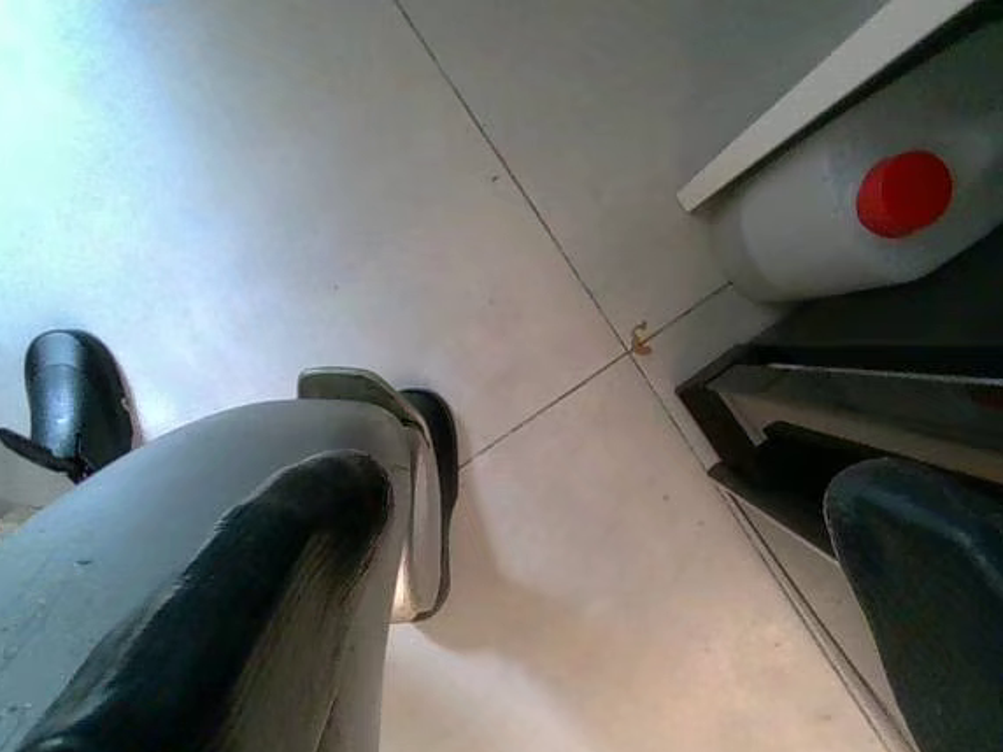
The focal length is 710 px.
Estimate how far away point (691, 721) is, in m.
0.67
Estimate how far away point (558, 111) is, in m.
0.58
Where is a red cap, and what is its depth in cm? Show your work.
Location: (902, 195)
Edge pixels: (886, 158), (921, 229)
Apparent size = √((921 - 886)² + (229 - 158)²) = 79 px
Physical size ≈ 4.3 cm
Distance from the camera = focal length × physical size / apparent size = 710 × 4.3 / 79 = 38.6 cm
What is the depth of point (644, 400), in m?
0.63
